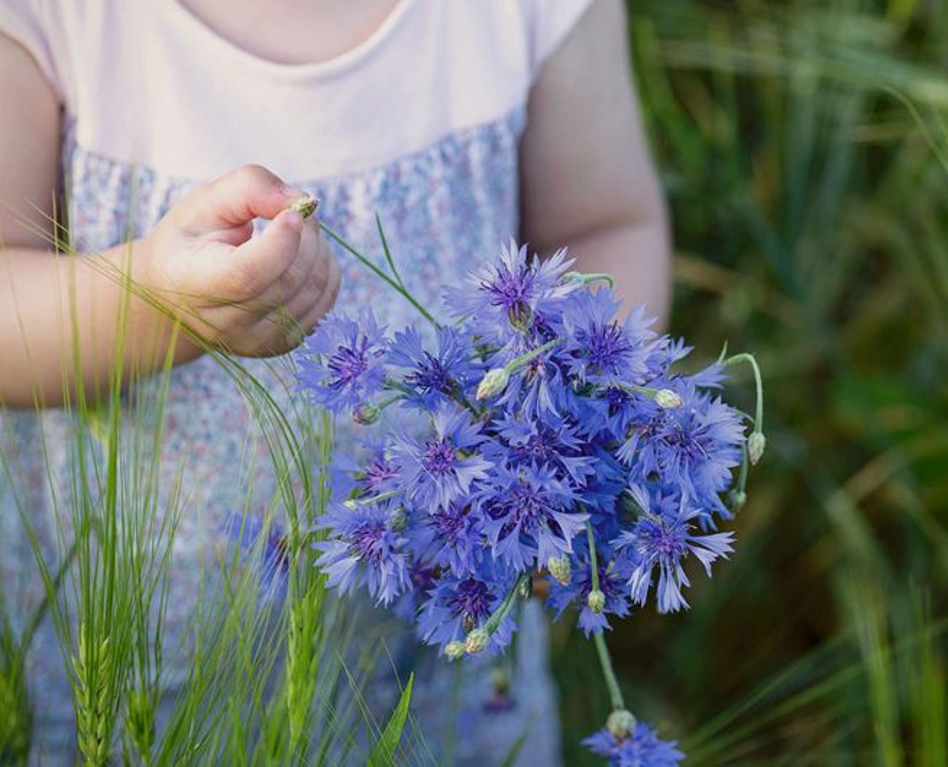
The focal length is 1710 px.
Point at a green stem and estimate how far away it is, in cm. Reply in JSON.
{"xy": [381, 274], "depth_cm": 64.0}
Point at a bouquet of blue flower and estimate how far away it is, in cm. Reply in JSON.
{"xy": [528, 462], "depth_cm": 59.7}
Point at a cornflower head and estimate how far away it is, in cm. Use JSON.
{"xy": [686, 446], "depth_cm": 61.0}
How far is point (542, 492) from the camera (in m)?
0.593
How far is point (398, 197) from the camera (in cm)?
89.5
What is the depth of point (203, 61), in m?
0.848
